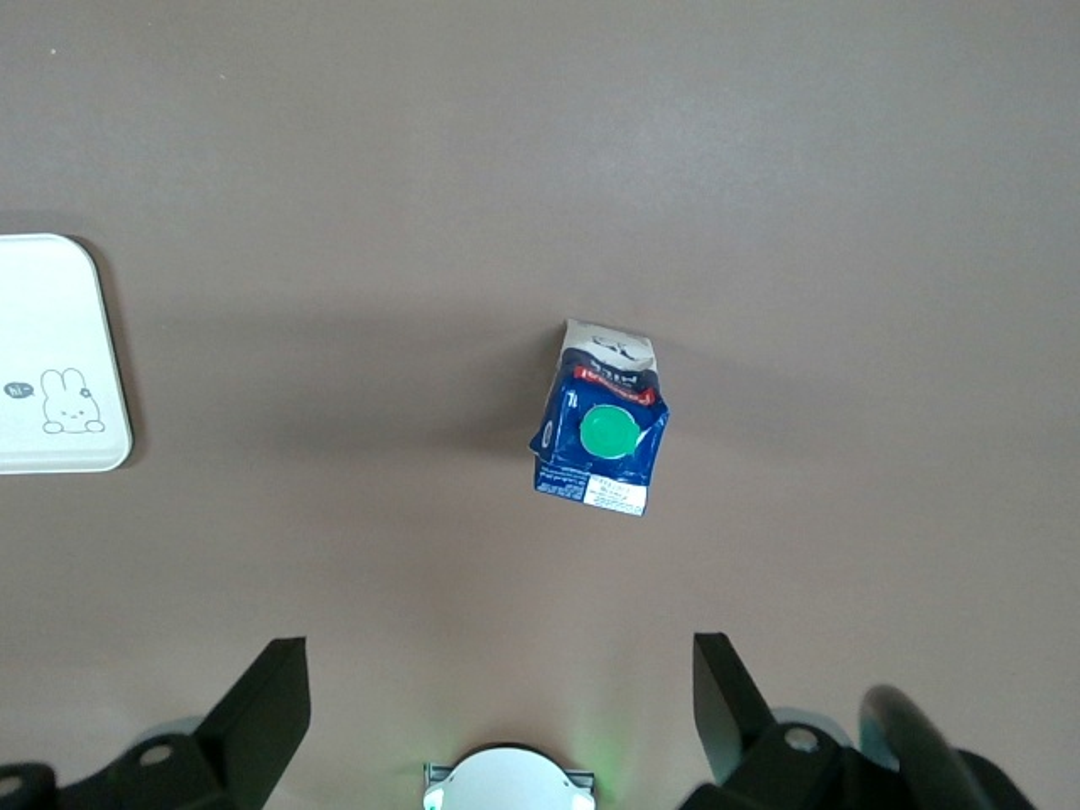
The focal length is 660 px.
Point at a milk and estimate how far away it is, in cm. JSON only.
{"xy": [599, 436], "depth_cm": 39.4}
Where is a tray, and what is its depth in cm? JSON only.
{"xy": [51, 380], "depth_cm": 60.2}
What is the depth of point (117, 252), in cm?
57.3
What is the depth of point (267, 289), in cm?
57.9
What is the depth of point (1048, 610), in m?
0.65
